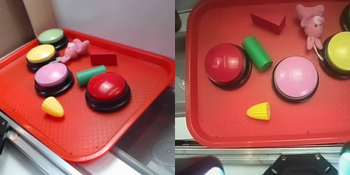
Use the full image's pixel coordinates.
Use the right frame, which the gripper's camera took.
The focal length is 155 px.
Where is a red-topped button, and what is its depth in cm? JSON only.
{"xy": [227, 65], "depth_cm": 26.3}
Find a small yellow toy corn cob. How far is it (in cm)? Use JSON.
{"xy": [259, 111], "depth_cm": 27.1}
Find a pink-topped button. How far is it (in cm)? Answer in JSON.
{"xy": [296, 78], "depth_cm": 26.9}
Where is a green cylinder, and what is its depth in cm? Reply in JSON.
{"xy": [256, 53], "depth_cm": 27.1}
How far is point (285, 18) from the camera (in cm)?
28.5
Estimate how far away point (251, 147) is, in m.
0.289
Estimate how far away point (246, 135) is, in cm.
29.5
